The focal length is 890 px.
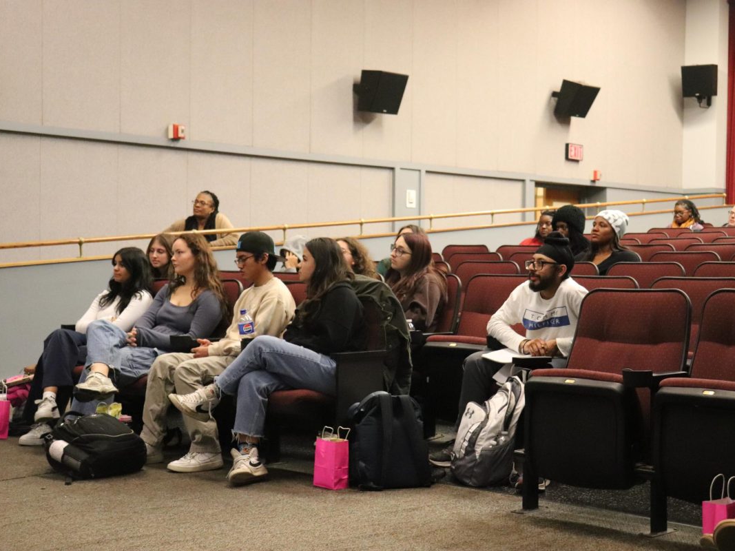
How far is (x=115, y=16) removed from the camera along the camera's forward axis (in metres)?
8.16

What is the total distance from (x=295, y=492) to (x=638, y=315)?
56.9 inches

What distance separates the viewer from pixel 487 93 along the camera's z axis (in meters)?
12.0

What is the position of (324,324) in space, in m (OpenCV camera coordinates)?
(-0.18, 0.20, 3.73)

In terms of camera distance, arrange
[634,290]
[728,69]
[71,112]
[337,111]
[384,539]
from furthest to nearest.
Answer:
[728,69], [337,111], [71,112], [634,290], [384,539]

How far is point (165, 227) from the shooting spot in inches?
338

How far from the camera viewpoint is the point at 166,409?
13.3ft

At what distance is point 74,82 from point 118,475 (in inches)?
200

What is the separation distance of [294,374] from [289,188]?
243 inches

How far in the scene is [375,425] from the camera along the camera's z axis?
11.5ft

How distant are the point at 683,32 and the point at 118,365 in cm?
1366

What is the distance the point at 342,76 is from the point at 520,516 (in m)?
7.79

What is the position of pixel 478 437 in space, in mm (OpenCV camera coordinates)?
(428, 626, 3453)

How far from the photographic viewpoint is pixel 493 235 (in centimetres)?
1039

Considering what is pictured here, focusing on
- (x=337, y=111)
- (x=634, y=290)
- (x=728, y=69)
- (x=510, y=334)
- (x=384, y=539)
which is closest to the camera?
(x=384, y=539)

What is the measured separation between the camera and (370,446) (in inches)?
138

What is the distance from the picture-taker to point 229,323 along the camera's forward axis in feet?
14.7

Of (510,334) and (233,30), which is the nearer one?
(510,334)

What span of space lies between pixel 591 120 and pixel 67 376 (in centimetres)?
1073

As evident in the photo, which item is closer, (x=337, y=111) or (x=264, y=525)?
(x=264, y=525)

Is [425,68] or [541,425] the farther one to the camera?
[425,68]

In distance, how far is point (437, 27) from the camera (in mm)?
11245

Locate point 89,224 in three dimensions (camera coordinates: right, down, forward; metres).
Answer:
(-2.49, -0.46, 8.00)
